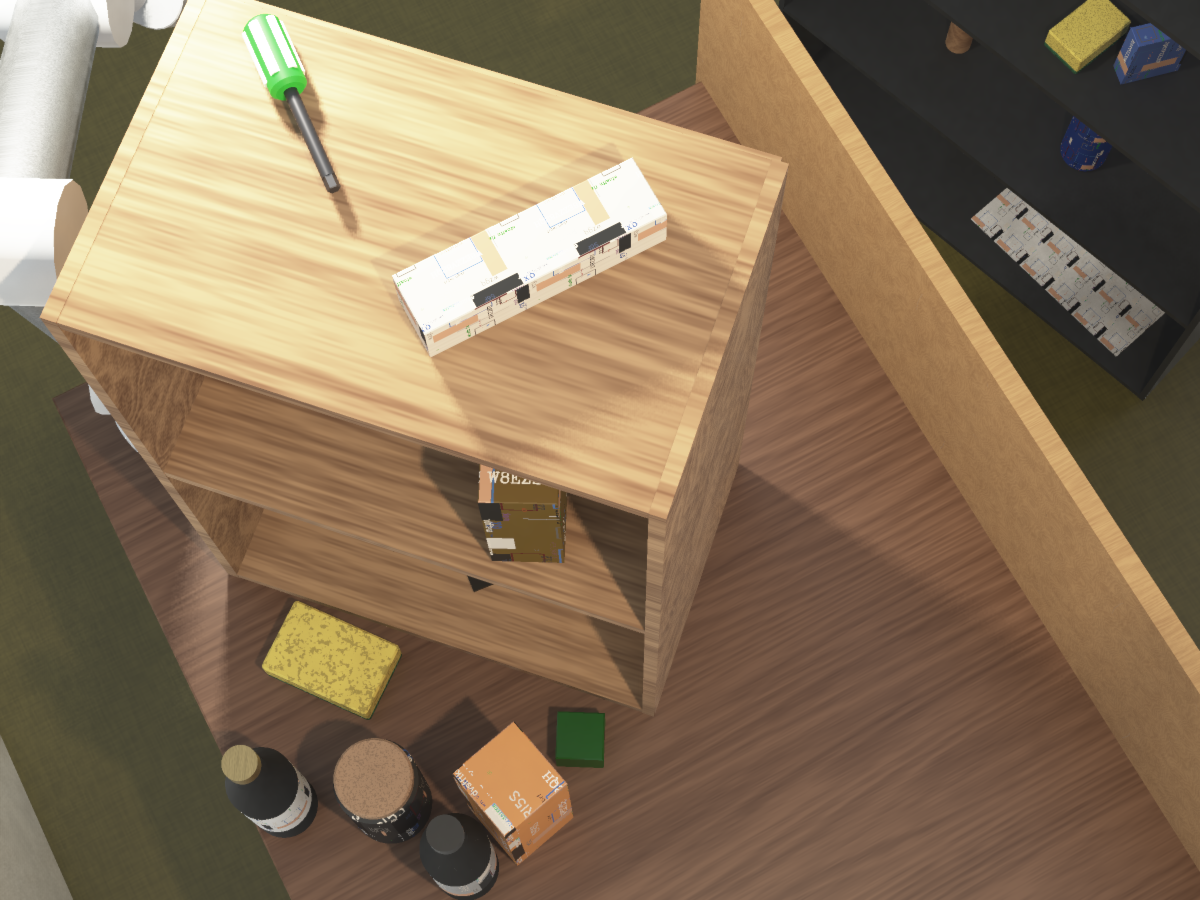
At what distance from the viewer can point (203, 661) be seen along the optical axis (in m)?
1.88

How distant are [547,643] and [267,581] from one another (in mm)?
278

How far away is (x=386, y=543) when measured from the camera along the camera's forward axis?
1570mm

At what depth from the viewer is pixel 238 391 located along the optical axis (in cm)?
161.4

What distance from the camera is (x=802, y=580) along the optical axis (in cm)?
189.4

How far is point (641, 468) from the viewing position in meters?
1.25

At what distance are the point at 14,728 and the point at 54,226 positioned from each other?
149.6cm

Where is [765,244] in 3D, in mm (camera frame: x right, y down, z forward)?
(114, -141, 1344)

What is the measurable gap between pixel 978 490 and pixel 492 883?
1.925 ft

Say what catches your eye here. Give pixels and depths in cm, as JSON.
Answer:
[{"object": "jar", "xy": [382, 790], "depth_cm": 168.1}]

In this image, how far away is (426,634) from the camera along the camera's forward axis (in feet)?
6.13

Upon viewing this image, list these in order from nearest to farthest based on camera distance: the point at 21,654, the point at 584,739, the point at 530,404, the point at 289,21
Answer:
the point at 530,404 → the point at 289,21 → the point at 584,739 → the point at 21,654

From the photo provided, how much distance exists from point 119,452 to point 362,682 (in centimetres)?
35.2

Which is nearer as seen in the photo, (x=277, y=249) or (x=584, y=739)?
(x=277, y=249)

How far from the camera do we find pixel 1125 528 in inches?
109.12

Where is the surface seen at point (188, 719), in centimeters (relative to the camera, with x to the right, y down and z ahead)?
(-56.8, 37.2, 270.2)

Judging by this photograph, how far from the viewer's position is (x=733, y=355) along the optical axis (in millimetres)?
1377

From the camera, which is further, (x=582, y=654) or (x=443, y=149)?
(x=582, y=654)
